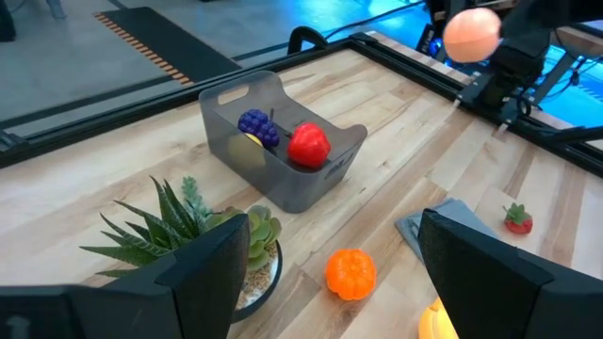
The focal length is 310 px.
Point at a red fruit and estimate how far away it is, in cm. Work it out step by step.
Pixel: (308, 150)
Edges: (302, 164), (318, 126)
Apparent span = √((318 − 302)² + (164 − 126)²) = 41 px
Actual span ≈ 5.8 cm
Distance from the camera = focal length × actual span ÷ apparent span = 310 × 5.8 ÷ 41 = 43.9 cm
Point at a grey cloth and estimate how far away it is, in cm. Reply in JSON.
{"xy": [453, 208], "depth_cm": 42.1}
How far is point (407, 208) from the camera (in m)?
0.43
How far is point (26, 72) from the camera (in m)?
1.94
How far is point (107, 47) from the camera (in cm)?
232.9
